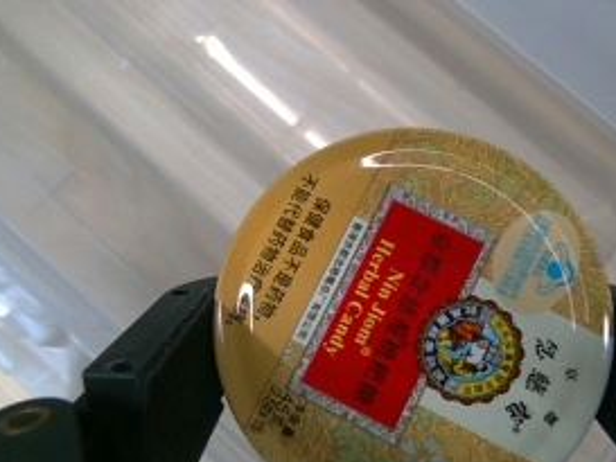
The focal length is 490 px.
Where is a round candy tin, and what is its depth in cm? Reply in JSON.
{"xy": [411, 316], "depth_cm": 8.2}
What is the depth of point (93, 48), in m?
0.235
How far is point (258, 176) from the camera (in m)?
0.228
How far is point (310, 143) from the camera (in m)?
0.232
